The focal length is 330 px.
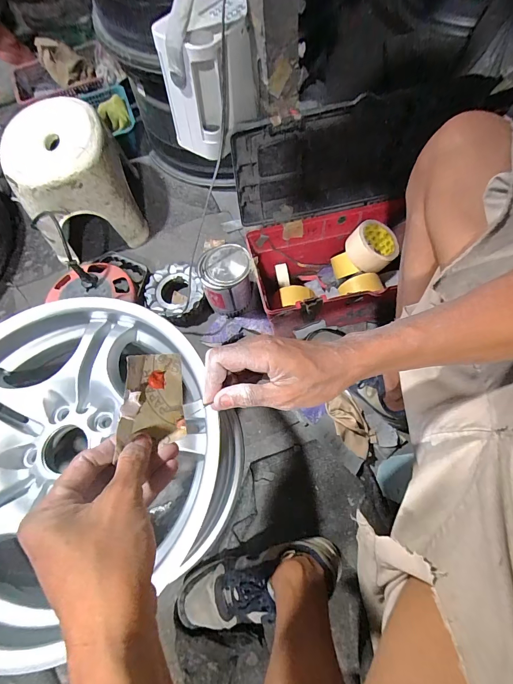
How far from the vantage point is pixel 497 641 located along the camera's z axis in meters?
0.23

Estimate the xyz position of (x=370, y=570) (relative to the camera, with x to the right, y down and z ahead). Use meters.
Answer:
(0.130, 0.261, 0.373)

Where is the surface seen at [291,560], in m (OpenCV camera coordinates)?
(0.053, 0.329, 0.494)

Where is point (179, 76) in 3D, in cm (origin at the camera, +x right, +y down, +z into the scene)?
(-10.4, -35.8, 44.4)

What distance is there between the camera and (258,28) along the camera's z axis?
41.8 centimetres

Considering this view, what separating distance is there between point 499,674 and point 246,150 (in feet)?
2.10

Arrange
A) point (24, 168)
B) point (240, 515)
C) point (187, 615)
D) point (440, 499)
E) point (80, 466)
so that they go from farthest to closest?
point (24, 168), point (240, 515), point (187, 615), point (440, 499), point (80, 466)

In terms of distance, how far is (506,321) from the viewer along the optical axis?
0.29 metres

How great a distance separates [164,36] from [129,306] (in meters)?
0.36

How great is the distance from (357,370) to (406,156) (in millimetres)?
507

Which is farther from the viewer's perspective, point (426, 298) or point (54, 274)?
point (54, 274)

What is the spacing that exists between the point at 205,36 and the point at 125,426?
483 millimetres

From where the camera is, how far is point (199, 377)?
0.48 meters

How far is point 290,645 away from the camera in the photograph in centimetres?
34.3

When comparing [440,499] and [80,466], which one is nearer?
[80,466]

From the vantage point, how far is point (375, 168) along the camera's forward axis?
60.9 centimetres

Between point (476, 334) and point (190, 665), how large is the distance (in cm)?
63.3

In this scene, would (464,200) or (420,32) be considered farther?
(420,32)

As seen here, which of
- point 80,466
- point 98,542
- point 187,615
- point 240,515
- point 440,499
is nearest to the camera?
point 98,542

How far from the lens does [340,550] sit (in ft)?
1.87

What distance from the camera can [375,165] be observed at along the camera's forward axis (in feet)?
1.98

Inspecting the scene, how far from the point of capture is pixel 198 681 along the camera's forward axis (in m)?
0.51

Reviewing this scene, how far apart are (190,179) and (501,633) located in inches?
39.19
